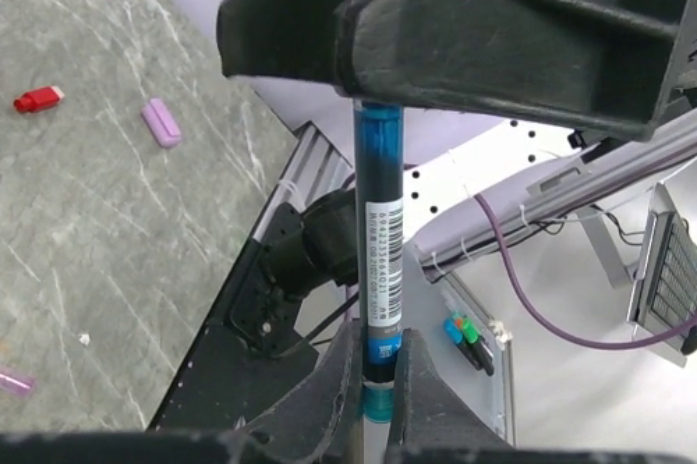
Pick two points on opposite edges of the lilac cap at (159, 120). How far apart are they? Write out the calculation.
Physical size ≈ 4.8 cm
Endpoints: (149, 101), (174, 146)
Apparent size = √((174 - 149)² + (146 - 101)²) = 51 px
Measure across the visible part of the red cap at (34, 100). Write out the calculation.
Physical size ≈ 3.7 cm
Endpoints: (14, 106), (61, 93)
Apparent size = √((61 - 14)² + (106 - 93)²) = 49 px
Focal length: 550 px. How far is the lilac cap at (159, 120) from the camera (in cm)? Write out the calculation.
Distance from the camera = focal length × physical size / apparent size = 550 × 4.8 / 51 = 51.8 cm
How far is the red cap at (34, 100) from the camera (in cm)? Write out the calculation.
Distance from the camera = focal length × physical size / apparent size = 550 × 3.7 / 49 = 41.5 cm
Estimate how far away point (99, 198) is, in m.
0.446
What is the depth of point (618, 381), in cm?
121.3
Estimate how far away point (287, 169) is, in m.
0.691
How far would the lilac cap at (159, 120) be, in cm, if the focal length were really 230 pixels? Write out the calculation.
Distance from the camera = focal length × physical size / apparent size = 230 × 4.8 / 51 = 21.6 cm
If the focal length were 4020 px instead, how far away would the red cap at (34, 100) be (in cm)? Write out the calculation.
Distance from the camera = focal length × physical size / apparent size = 4020 × 3.7 / 49 = 303.6 cm
